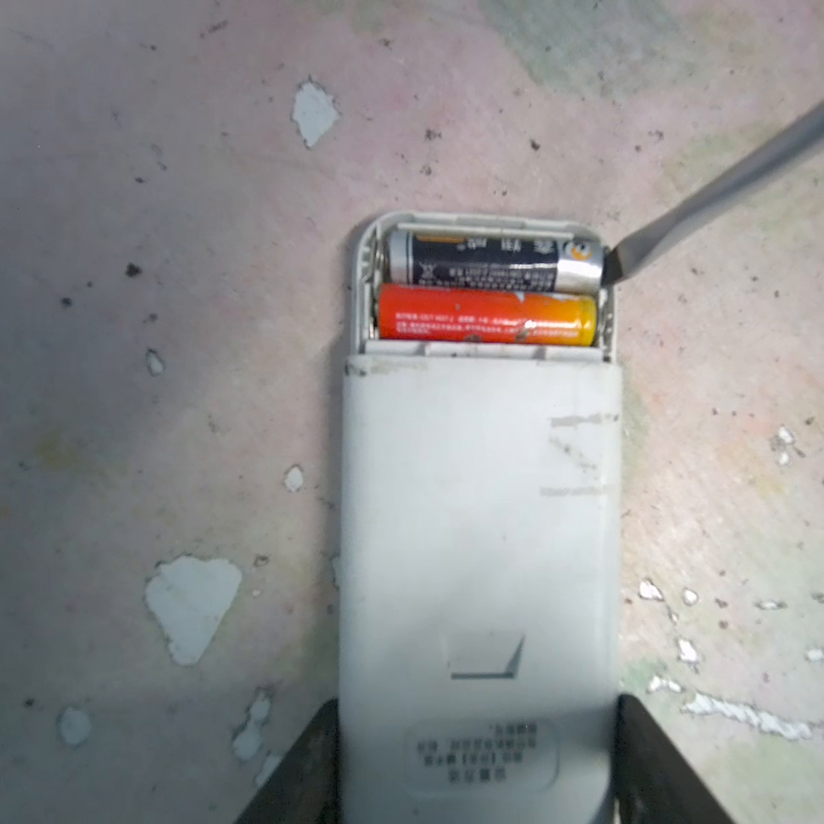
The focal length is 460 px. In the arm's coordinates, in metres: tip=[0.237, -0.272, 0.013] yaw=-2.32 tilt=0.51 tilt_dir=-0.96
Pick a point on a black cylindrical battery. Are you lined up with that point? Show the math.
Black cylindrical battery: at (432, 255)
Going straight down, the gripper lands at: (472, 718)
Error right in the image ~ -0.009 m
Error up in the image ~ 0.089 m
Image right, in the arm's axes = (cos(yaw), sin(yaw)) = (cos(-2.32), sin(-2.32)) = (-0.681, -0.732)
Image up, in the arm's axes = (-sin(yaw), cos(yaw)) = (0.732, -0.681)
Move = error right * image right + error up * image up = -0.009 * (-0.681, -0.732) + 0.089 * (0.732, -0.681) = (0.071, -0.054) m
Goal = tip + move = (0.237, -0.272) + (0.071, -0.054) = (0.308, -0.326) m
Distance to move = sqrt(0.071**2 + (-0.054)**2) = 0.089 m
Lined up (within 0.02 m)? 0.089 >= 0.02, so no
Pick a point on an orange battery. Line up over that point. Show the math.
Orange battery: at (423, 313)
Going straight down, the gripper lands at: (472, 718)
Error right in the image ~ -0.010 m
Error up in the image ~ 0.075 m
Image right, in the arm's axes = (cos(yaw), sin(yaw)) = (cos(-2.32), sin(-2.32)) = (-0.681, -0.732)
Image up, in the arm's axes = (-sin(yaw), cos(yaw)) = (0.732, -0.681)
Move = error right * image right + error up * image up = -0.010 * (-0.681, -0.732) + 0.075 * (0.732, -0.681) = (0.062, -0.044) m
Goal = tip + move = (0.237, -0.272) + (0.062, -0.044) = (0.299, -0.316) m
Distance to move = sqrt(0.062**2 + (-0.044)**2) = 0.076 m
Already lined up (within 0.02 m)? 0.076 >= 0.02, so no
